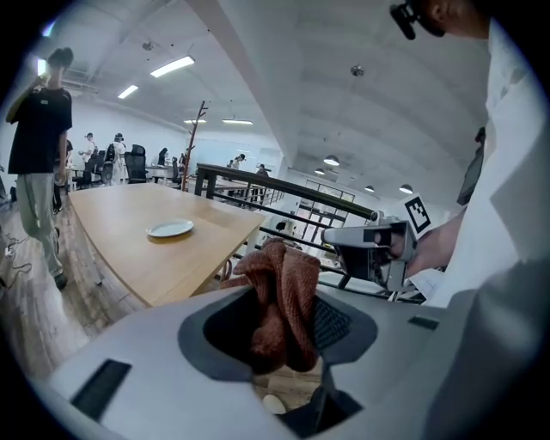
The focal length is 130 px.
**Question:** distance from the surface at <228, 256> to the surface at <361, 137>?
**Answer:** 4.28 m

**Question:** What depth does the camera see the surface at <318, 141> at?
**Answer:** 3.62 m

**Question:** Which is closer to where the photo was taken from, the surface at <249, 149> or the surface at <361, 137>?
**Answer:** the surface at <361, 137>

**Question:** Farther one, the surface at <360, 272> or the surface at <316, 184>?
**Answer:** the surface at <316, 184>

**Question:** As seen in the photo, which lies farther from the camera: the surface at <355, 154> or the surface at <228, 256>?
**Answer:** the surface at <355, 154>

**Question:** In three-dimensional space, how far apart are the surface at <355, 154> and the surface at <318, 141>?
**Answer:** 1.31 m

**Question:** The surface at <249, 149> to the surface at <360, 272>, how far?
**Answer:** 4.70 m

